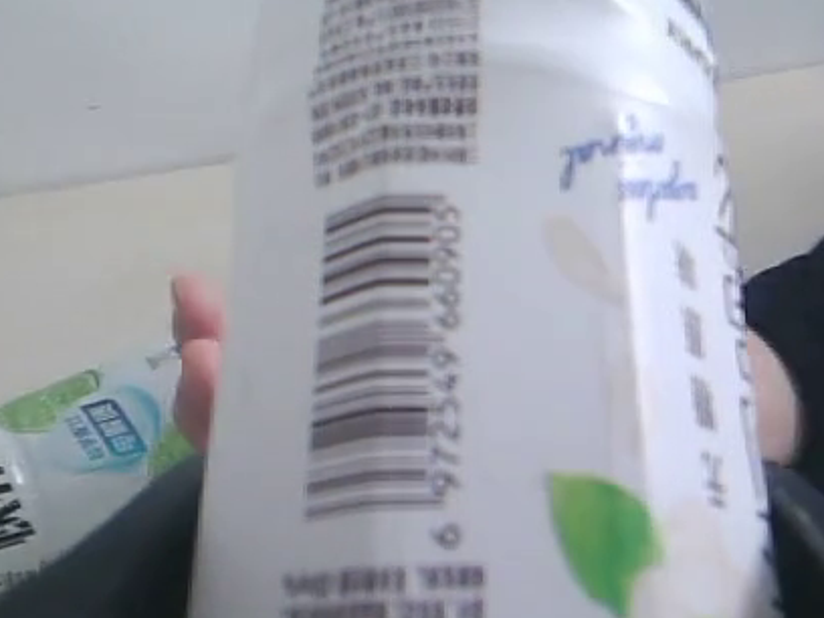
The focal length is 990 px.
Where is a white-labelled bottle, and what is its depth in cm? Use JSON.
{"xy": [489, 330], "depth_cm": 9.0}
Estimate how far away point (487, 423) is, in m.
0.086
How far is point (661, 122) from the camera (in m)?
0.107
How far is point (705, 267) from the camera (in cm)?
10.5
